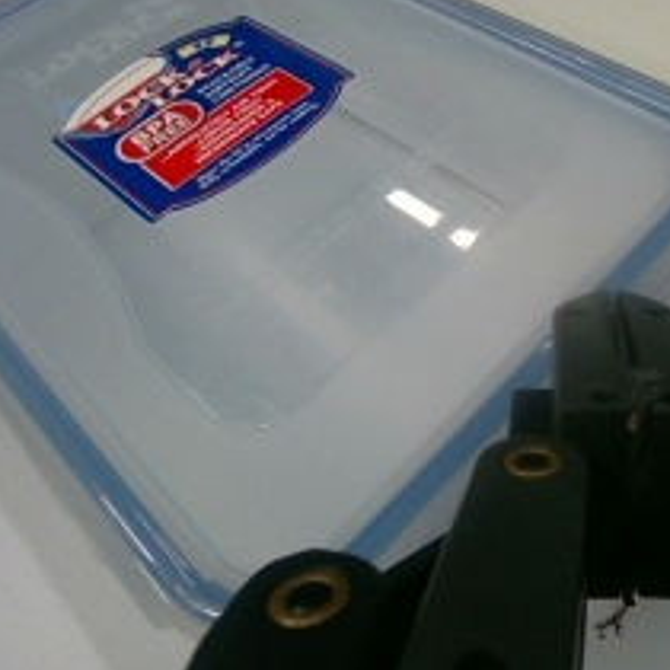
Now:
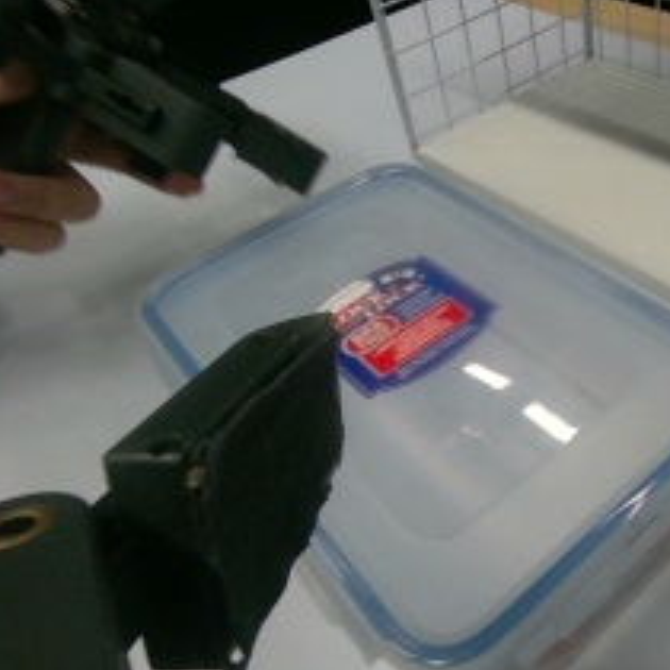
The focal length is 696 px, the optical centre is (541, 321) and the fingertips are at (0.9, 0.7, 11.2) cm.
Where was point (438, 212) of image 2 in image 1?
out of view
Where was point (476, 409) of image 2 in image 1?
[318, 224]
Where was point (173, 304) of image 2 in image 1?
out of view
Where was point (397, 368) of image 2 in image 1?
[197, 174]
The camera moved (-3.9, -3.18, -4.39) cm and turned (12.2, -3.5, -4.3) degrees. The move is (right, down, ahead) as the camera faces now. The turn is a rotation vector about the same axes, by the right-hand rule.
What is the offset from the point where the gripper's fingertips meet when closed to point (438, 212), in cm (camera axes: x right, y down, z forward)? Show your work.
Same point in image 1: out of view, so can't triangulate
Depth by eye: about 26.7 cm
Right of the camera = (x - centre x) * depth / focal length = (438 - 541) * 26.7 / 696 = -4.0 cm
Down from the camera = (y - centre y) * depth / focal length = (212 - 321) * 26.7 / 696 = -4.2 cm
From the fingertips = (right, down, depth) - fingertips = (-4.0, -4.2, 26.7) - (0.9, 0.7, 11.2) = (-4.9, -4.9, 15.5) cm
If I closed now, would that point be between the fingertips? no
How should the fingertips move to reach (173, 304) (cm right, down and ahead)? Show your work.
Same point in image 1: out of view, so can't triangulate
Depth by eye: about 24.2 cm
Right of the camera = (x - centre x) * depth / focal length = (173 - 541) * 24.2 / 696 = -12.8 cm
Down from the camera = (y - centre y) * depth / focal length = (304 - 321) * 24.2 / 696 = -0.6 cm
From the fingertips = (right, down, depth) - fingertips = (-12.8, -0.6, 24.2) - (0.9, 0.7, 11.2) = (-13.7, -1.3, 13.0) cm
If I closed now, would that point be between the fingertips? no
